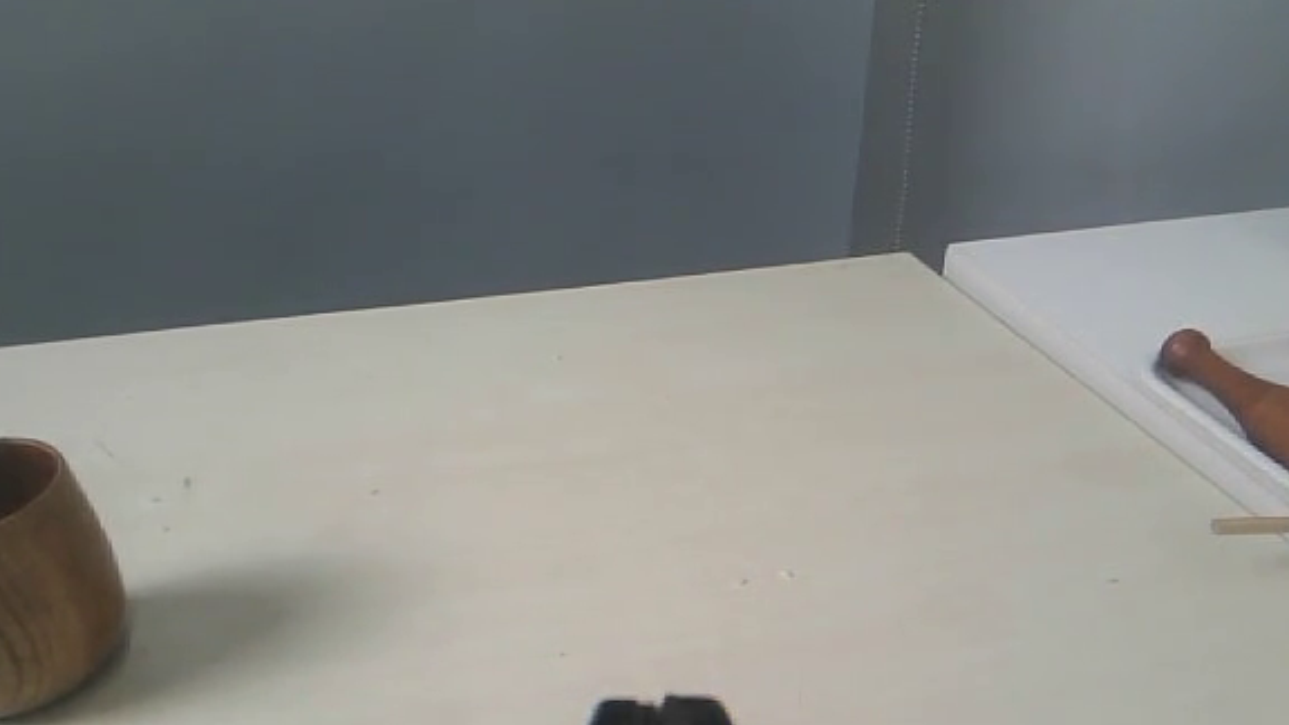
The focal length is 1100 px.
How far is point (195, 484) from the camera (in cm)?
49.5
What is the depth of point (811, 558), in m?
0.445
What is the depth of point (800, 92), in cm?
94.4
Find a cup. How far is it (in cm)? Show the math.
Location: (41, 605)
Endpoints: (41, 444), (41, 705)
Size in the image = 705 - 444 = 261 px
Physical size ~ 8.7 cm
Depth = focal length * physical size / size in the image = 1100 * 8.7 / 261 = 36.7 cm
